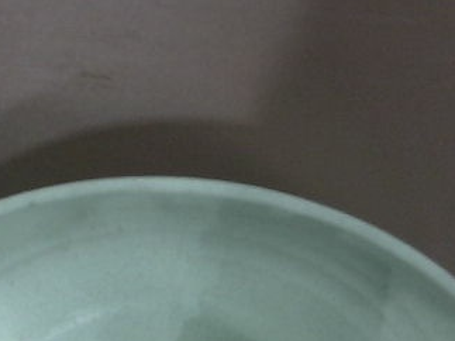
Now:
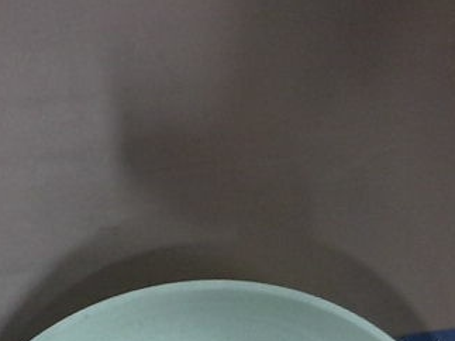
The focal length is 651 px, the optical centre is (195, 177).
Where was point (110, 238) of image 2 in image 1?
[93, 91]
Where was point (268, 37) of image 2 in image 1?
out of view
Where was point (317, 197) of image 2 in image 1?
[427, 87]
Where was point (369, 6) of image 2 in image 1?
out of view
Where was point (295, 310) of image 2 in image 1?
[358, 254]
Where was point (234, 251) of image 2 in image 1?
[279, 147]
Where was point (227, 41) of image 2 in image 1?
out of view
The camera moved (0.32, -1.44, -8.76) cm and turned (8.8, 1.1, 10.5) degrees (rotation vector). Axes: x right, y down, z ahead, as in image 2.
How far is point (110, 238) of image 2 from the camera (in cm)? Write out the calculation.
Same point in image 1: (93, 91)
Lens distortion: small
Without the rotation = (93, 91) rotated by (-8.8, -1.1, -10.5) degrees = (76, 212)
Disparity in x = 76 - 110 = -34 px
Pixels from centre = 76 - 195 = -119 px
Depth = (focal length * move right - pixels from centre * move ahead) / disparity = (651 * 0.32 - (-119) * (-8.76)) / (-34) = (208.32 - 1042.44) / (-34) = -834.12 / (-34) = 24.5 cm
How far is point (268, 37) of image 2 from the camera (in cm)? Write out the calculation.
Same point in image 1: out of view, so can't triangulate
Estimated depth ~ 23.0 cm
